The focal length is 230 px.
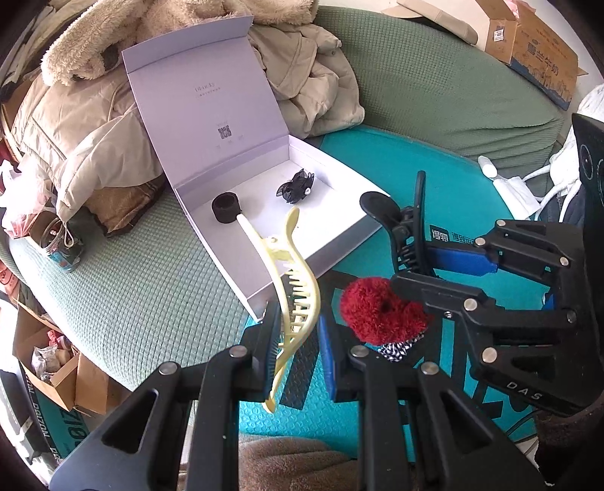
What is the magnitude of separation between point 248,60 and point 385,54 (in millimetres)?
411

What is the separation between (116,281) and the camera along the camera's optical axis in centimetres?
32.3

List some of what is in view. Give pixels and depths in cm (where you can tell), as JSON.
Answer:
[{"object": "black bow clip", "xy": [296, 186], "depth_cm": 41.2}, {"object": "green sofa", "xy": [433, 83], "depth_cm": 49.3}, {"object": "teal mat", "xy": [377, 159], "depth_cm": 53.7}, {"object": "tin can", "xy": [60, 241]}, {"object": "black hair band", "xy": [226, 207]}, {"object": "open white box", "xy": [264, 279]}]

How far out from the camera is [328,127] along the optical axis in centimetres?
56.8

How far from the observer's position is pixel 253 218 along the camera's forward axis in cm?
40.6

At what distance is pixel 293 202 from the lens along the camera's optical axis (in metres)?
0.42

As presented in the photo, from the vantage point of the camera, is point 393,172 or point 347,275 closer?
point 347,275

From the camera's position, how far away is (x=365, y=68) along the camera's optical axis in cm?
53.3

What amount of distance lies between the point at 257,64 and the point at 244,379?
528 millimetres

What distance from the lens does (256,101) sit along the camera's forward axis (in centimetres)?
39.9

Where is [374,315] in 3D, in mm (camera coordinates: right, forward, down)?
(78, 227, 73)

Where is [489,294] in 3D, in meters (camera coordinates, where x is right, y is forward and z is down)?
(0.354, 0.322, 0.093)

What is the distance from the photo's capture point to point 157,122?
1.025 feet

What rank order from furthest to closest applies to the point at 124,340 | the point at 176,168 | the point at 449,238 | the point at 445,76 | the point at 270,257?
the point at 445,76, the point at 449,238, the point at 176,168, the point at 124,340, the point at 270,257

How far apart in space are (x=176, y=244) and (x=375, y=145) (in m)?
0.55

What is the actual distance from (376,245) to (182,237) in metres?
0.34

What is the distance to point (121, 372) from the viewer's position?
0.25 meters

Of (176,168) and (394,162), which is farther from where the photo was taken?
(394,162)
